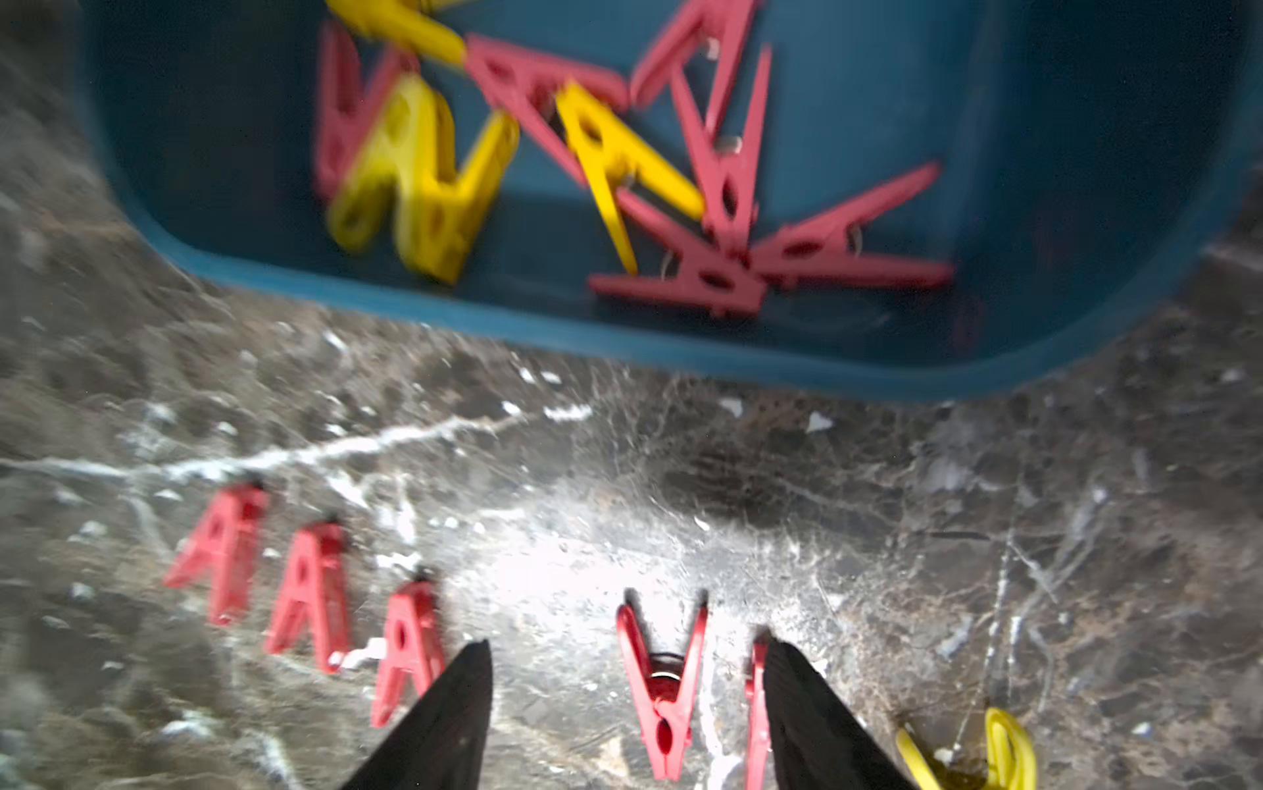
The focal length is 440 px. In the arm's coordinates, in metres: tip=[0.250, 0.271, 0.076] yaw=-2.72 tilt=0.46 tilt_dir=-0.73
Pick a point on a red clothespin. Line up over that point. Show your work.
Red clothespin: pixel (662, 699)
Where the gripper would land: (663, 548)
Offset right in the image ~ 0.001 m
Offset up in the image ~ -0.047 m
Image right, in the arm's axes = (cos(yaw), sin(yaw)) = (cos(-2.72), sin(-2.72)) = (-0.912, -0.409)
Image up, in the arm's axes = (-sin(yaw), cos(yaw)) = (0.409, -0.912)
Move = offset right * image right + offset up * image up = 0.001 * (-0.912, -0.409) + (-0.047) * (0.409, -0.912) = (-0.020, 0.042) m
New position = tip + move = (0.250, 0.271) + (-0.020, 0.042) = (0.230, 0.313) m
Length of the move = sqrt((-0.020)**2 + 0.042**2) = 0.047 m
Lined up before the move (within 0.02 m)? 0.047 >= 0.02, so no
